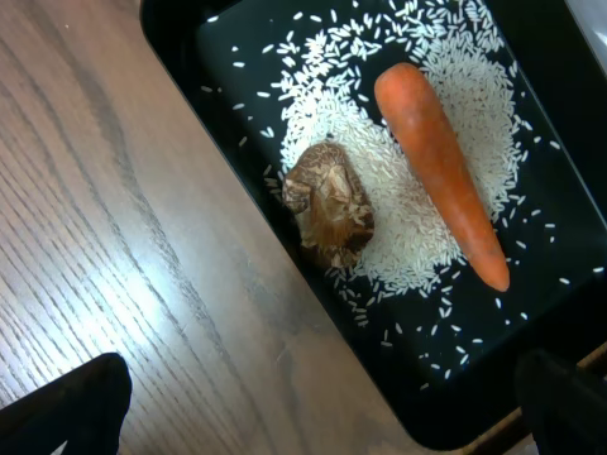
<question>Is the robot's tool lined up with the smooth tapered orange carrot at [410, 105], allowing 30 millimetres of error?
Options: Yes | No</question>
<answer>No</answer>
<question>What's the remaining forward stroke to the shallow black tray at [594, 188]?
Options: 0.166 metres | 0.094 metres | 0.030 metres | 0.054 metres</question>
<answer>0.166 metres</answer>
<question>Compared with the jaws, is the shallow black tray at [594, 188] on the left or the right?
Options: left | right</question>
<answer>right</answer>
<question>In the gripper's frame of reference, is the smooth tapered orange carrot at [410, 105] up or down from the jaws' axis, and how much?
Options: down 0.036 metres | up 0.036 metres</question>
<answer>up 0.036 metres</answer>
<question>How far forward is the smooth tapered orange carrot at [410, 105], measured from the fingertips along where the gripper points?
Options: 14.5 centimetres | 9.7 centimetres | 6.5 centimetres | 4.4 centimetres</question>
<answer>14.5 centimetres</answer>
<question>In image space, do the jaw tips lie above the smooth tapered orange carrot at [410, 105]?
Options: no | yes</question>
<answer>no</answer>
